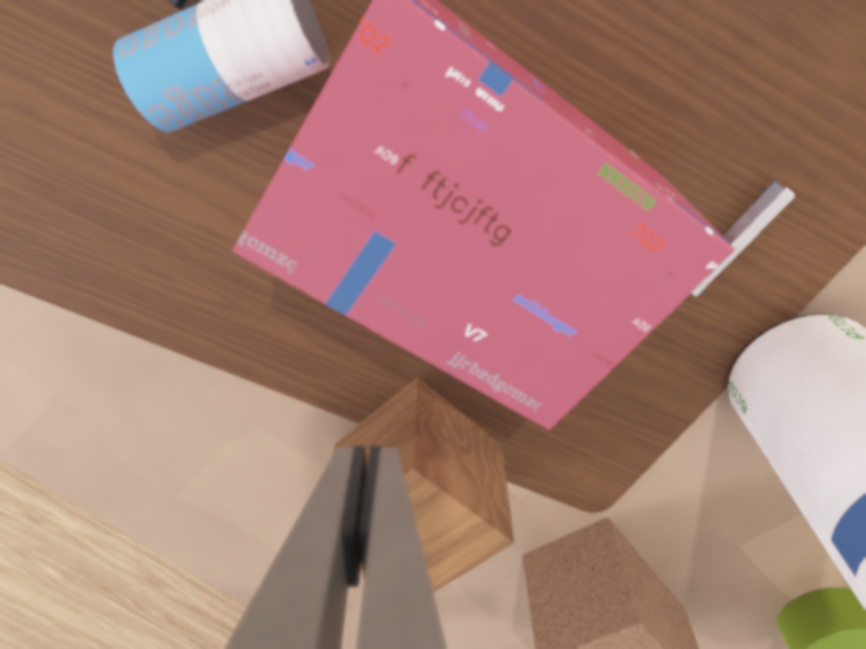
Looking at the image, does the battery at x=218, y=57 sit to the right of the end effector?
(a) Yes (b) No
b
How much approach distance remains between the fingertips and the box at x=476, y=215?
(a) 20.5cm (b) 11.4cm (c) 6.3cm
c
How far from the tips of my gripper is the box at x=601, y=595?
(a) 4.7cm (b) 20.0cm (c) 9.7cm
b
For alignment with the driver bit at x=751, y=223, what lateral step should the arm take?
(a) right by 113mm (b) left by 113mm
a
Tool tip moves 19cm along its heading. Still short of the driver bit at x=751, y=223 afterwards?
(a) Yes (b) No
b
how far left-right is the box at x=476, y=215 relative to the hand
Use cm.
right by 2.0cm
